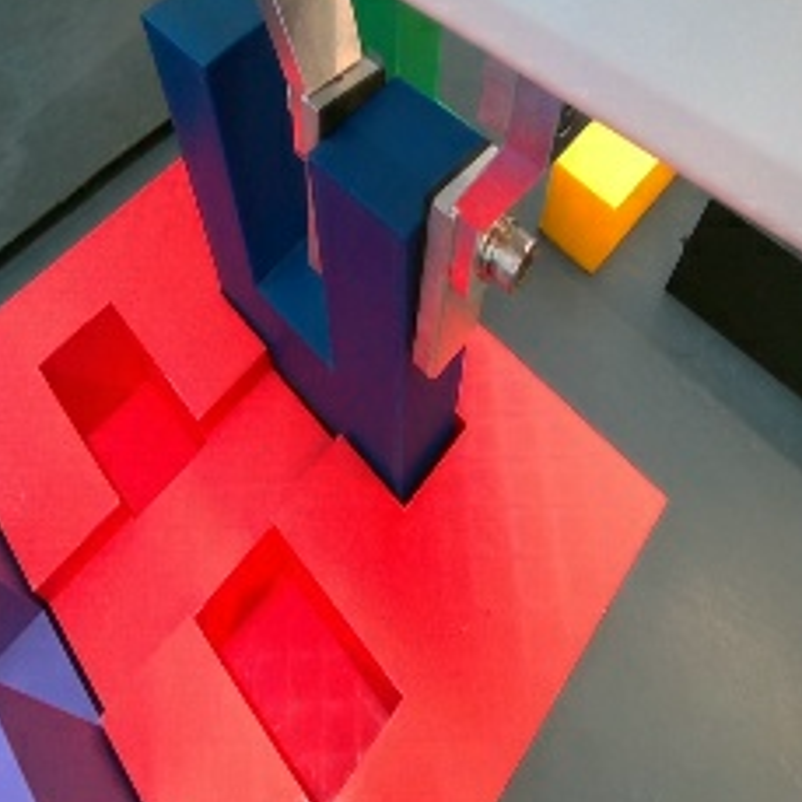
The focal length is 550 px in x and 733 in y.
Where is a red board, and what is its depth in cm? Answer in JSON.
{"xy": [274, 646], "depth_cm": 21.1}
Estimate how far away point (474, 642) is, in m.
0.17
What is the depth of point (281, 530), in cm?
18.6
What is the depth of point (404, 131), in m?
0.13
